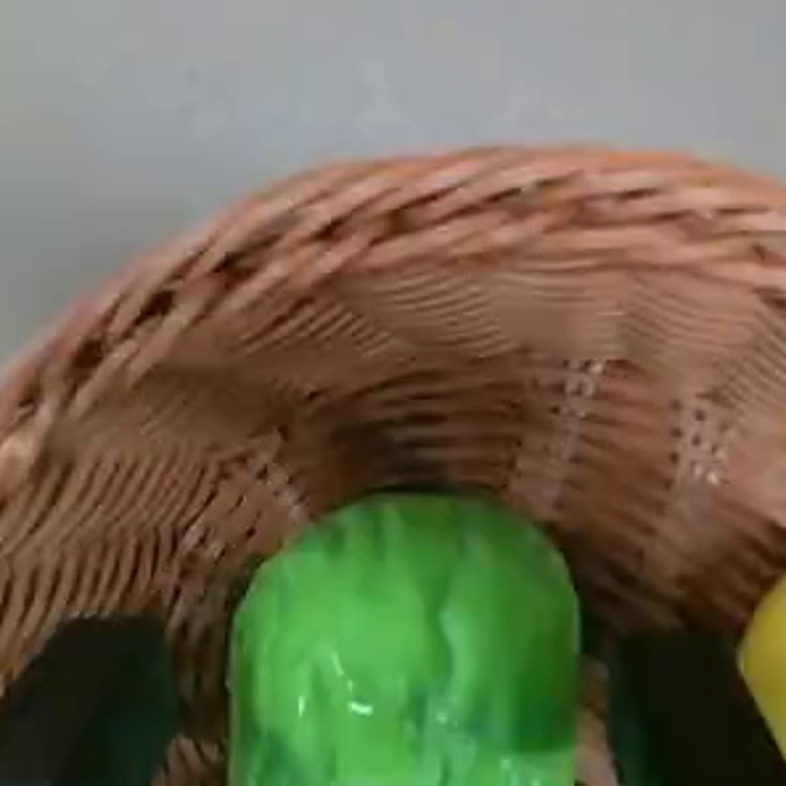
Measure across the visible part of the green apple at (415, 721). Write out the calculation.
Actual span: about 5.6 cm
Endpoints: (228, 721), (575, 721)
Apparent span = 575 - 228 = 347 px
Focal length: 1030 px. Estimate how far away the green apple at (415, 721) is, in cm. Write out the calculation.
Distance = focal length * actual span / apparent span = 1030 * 5.6 / 347 = 16.6 cm
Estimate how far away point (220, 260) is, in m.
0.16
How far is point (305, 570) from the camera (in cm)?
16.8
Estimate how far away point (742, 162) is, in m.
0.23
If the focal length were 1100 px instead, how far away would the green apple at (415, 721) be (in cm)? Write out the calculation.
Distance = focal length * actual span / apparent span = 1100 * 5.6 / 347 = 17.8 cm
